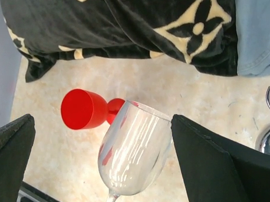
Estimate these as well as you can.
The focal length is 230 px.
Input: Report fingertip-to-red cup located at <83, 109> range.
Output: Around 308 mm, I'd say.
